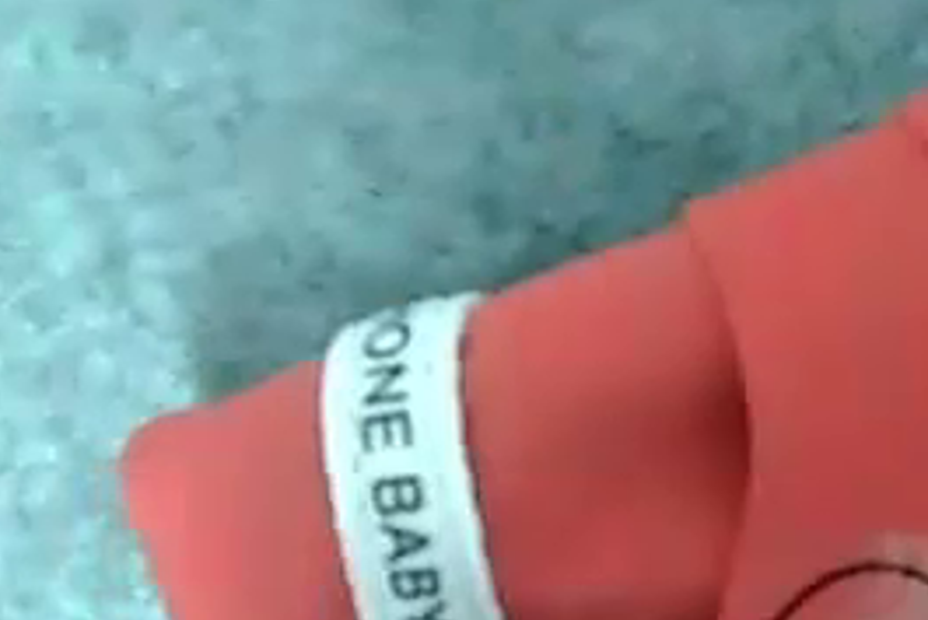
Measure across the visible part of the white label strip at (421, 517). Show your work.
True size: about 1.1 cm
Endpoints: (335, 525), (478, 512)
Apparent size = sqrt((478 - 335)^2 + (525 - 512)^2) = 144 px
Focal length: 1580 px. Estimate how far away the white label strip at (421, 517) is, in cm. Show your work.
Distance = focal length * true size / apparent size = 1580 * 1.1 / 144 = 12.1 cm
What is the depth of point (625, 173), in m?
0.124
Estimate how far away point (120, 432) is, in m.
0.131
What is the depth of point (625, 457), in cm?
11.5
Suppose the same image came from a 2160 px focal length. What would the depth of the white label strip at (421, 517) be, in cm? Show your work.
Distance = focal length * true size / apparent size = 2160 * 1.1 / 144 = 16.5 cm
